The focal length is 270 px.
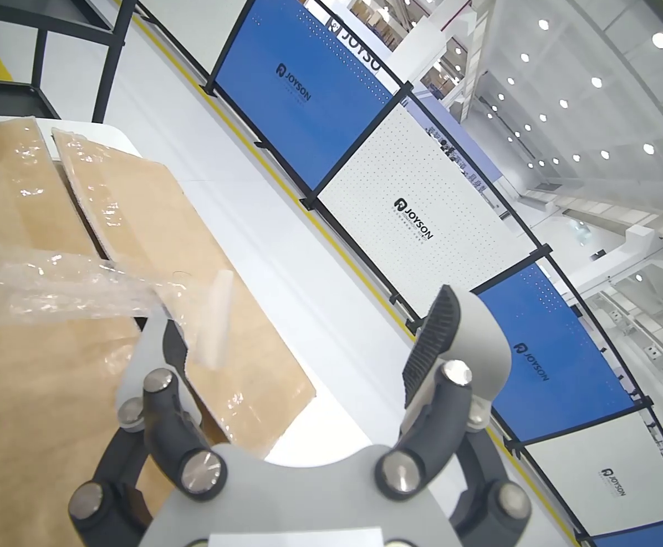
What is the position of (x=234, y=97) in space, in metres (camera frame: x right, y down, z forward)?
(-0.934, -1.660, 2.496)

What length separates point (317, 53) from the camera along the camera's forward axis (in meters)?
2.115

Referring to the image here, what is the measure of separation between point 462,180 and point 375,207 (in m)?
0.675

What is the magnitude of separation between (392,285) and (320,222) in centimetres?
85.5

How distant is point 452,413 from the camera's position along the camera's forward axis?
6.8 centimetres

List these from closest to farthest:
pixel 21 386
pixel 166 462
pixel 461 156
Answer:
pixel 166 462 < pixel 21 386 < pixel 461 156

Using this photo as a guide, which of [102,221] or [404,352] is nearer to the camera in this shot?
[102,221]

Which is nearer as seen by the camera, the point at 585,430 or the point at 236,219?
the point at 236,219

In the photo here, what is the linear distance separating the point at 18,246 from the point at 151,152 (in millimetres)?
1660

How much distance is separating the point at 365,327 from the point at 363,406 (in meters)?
0.555

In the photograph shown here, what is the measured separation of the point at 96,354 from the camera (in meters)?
0.133

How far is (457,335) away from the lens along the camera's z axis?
0.083 meters

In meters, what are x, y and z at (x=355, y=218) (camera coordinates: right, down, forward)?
(0.186, -0.435, 2.388)

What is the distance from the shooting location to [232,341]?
8.21 inches

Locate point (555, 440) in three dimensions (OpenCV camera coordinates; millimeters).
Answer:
(1939, 1444, 2258)

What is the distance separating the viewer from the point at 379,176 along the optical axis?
220.8cm

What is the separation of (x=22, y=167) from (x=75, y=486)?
0.671ft

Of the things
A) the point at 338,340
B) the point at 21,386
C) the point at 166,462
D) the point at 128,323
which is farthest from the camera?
the point at 338,340

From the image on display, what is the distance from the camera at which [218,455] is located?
0.176 ft

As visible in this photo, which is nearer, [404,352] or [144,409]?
[144,409]

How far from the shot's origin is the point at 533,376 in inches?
86.45

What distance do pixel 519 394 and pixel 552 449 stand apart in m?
0.611

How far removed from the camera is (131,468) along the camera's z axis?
0.066 meters
